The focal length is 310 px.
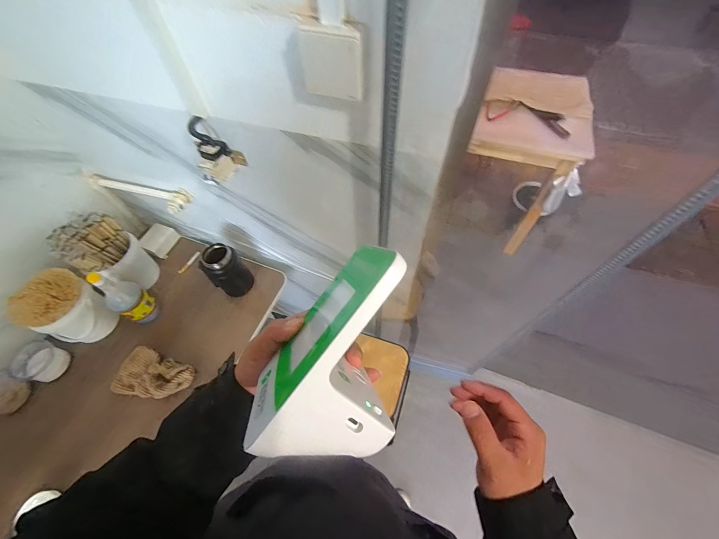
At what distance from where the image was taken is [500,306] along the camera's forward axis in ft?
7.012

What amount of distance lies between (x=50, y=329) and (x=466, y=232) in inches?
88.11

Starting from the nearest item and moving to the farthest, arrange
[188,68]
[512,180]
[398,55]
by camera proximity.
[398,55], [188,68], [512,180]

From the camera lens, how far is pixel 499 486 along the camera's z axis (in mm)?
297

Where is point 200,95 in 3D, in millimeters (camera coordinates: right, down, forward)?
(-295, -322, 576)

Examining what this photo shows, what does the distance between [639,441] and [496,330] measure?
2.788 feet

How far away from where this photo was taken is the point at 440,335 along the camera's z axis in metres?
2.331

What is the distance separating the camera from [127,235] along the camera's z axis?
930mm

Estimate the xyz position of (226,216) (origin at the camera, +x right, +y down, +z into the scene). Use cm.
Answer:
(-49.3, -19.6, 115.1)

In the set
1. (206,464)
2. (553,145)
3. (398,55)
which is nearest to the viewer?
(206,464)

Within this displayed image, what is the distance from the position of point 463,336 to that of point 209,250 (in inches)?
74.54

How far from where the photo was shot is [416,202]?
0.602 meters

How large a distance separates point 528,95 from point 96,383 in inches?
81.73

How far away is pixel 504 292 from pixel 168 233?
6.560ft

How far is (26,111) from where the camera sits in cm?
82.0

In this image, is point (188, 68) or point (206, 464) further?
point (188, 68)

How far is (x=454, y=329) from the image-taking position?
2.331m

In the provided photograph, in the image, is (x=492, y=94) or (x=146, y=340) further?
(x=492, y=94)

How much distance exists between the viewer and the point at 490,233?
2189 millimetres

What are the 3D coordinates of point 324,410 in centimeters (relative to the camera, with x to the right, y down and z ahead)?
(-2.2, 8.8, 19.3)

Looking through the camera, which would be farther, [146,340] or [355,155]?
[146,340]

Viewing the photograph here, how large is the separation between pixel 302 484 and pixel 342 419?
0.910 ft

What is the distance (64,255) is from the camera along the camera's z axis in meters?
0.814
